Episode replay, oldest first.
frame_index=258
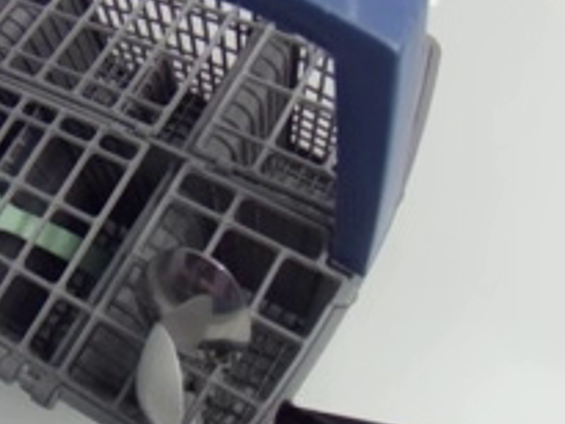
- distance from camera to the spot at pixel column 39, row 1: 20.4 centimetres.
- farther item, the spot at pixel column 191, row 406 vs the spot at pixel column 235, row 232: The spot at pixel column 235, row 232.
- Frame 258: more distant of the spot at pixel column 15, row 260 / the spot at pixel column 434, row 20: The spot at pixel column 434, row 20.
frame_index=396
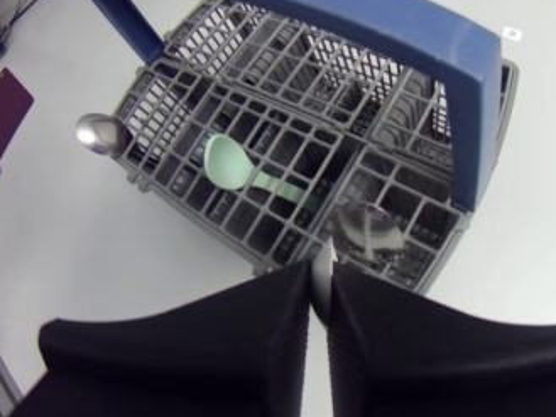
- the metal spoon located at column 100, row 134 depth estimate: 21.3 centimetres.
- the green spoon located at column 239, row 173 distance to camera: 18.5 centimetres.
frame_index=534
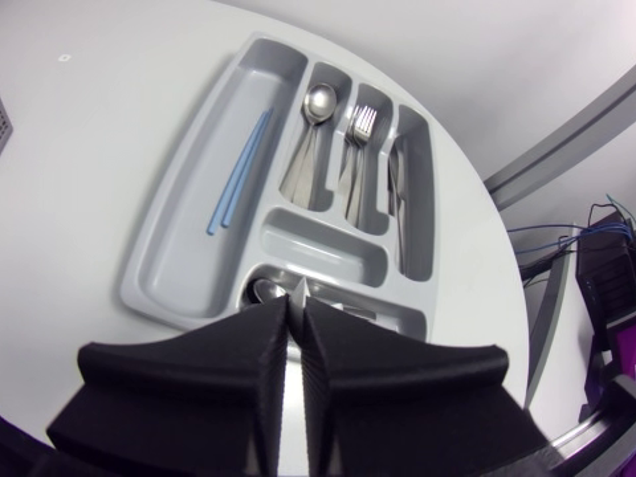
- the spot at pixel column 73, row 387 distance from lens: 16.2 centimetres.
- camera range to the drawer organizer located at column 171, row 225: 24.8 centimetres.
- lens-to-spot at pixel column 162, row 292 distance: 22.7 centimetres.
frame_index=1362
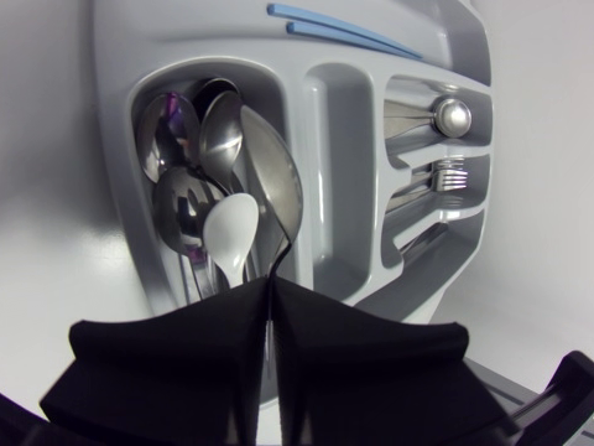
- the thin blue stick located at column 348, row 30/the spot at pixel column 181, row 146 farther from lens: The thin blue stick located at column 348, row 30.
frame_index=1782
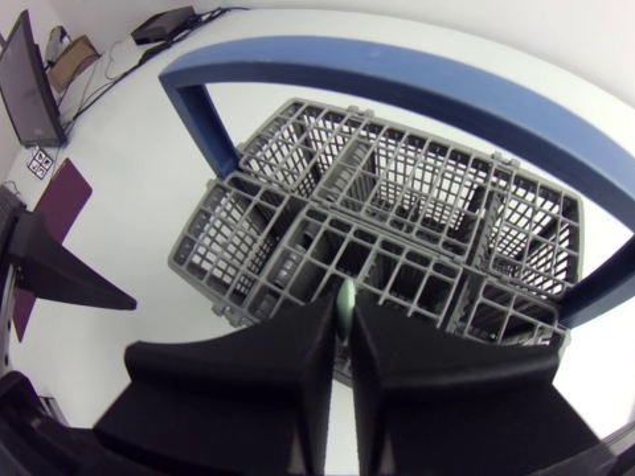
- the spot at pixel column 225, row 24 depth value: 58.3 centimetres.
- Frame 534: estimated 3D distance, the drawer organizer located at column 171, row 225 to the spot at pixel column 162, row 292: 6.1 centimetres.
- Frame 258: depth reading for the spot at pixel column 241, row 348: 15.0 centimetres.
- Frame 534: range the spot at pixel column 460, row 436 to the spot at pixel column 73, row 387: 26.8 centimetres.
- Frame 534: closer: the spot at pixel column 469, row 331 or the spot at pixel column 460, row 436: The spot at pixel column 460, row 436.
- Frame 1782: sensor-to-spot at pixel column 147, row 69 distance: 58.0 centimetres.
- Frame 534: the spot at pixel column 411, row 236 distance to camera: 35.7 centimetres.
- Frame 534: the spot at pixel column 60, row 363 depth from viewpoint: 16.3 centimetres.
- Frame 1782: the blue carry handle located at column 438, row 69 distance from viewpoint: 5.6 centimetres.
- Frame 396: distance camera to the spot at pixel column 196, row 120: 21.4 centimetres.
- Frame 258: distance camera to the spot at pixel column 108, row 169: 17.5 centimetres.
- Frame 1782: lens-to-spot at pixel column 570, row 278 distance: 11.5 centimetres.
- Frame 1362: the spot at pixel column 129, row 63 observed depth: 6.7 centimetres.
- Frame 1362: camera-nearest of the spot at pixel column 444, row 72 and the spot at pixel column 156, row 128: The spot at pixel column 156, row 128.
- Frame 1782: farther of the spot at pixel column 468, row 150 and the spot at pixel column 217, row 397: The spot at pixel column 468, row 150.
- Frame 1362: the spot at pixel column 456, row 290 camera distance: 60.8 centimetres.
